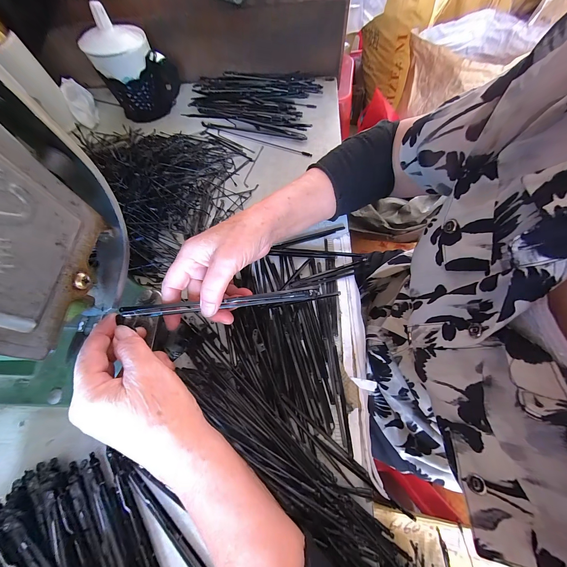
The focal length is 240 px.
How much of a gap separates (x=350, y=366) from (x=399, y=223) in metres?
0.474

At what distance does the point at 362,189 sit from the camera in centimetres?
28.8

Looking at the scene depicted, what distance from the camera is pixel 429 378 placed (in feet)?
0.736

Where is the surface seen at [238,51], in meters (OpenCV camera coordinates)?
(-0.079, -0.406, 0.420)

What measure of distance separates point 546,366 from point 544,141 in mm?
150

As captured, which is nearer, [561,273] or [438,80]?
[561,273]

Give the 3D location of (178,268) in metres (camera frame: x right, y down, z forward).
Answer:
(-0.097, -0.014, 0.221)

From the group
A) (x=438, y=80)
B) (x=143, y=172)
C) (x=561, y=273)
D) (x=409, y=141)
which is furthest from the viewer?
(x=438, y=80)

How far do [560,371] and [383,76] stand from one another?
1.711 m

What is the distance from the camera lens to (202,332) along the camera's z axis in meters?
0.267

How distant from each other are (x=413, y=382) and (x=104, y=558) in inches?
12.84

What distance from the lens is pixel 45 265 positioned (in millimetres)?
117

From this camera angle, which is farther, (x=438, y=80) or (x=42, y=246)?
(x=438, y=80)

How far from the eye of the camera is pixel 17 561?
6.91 inches

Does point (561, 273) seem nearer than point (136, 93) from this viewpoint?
Yes

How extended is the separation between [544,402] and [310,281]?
201 mm

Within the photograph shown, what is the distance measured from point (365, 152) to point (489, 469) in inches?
12.20

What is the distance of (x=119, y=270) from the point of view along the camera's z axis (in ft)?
0.660

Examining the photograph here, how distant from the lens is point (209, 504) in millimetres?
146

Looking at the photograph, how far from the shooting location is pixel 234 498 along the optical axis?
0.481 feet

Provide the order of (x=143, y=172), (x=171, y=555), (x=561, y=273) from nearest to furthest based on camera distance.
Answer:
(x=561, y=273), (x=171, y=555), (x=143, y=172)

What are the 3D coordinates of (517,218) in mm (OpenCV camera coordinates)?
(173, -48, 177)

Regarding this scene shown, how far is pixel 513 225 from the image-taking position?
0.590ft
